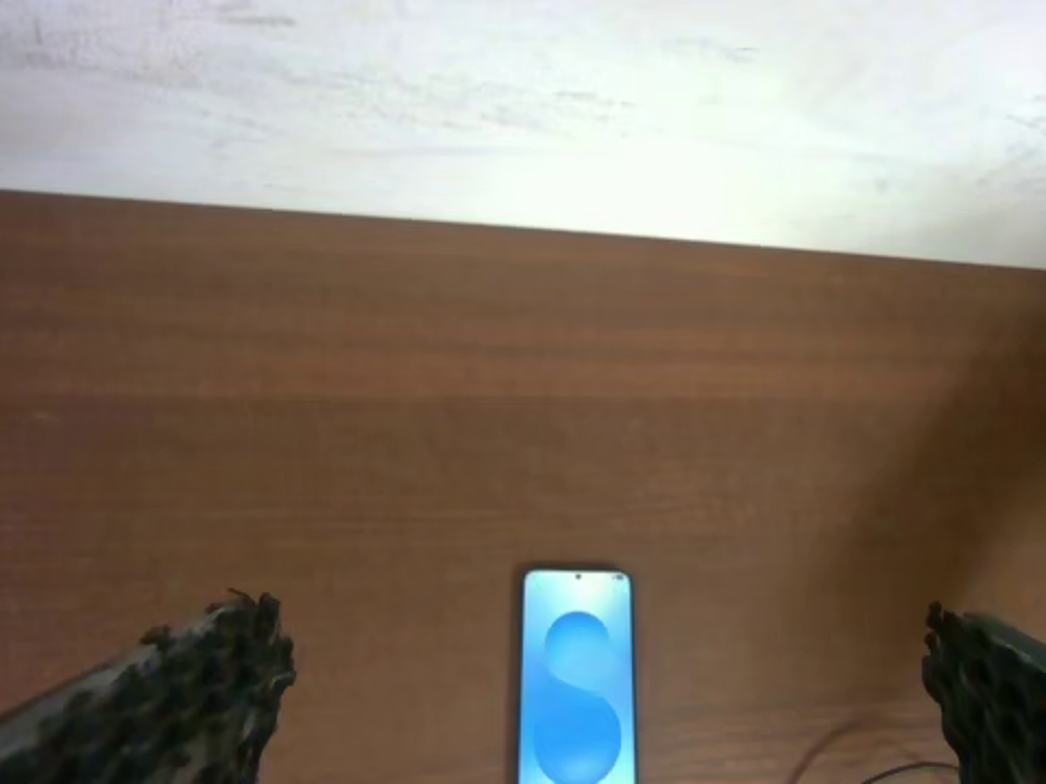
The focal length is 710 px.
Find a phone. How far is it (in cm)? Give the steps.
Pixel: (574, 634)
Edges: (521, 676), (633, 676)
Apparent span = 633 - 521 = 112 px
Real span ≈ 7.2 cm
Distance from the camera = focal length × real span / apparent span = 710 × 7.2 / 112 = 45.6 cm
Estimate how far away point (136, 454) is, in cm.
43.9
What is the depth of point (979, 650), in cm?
9.0
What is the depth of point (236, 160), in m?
0.48
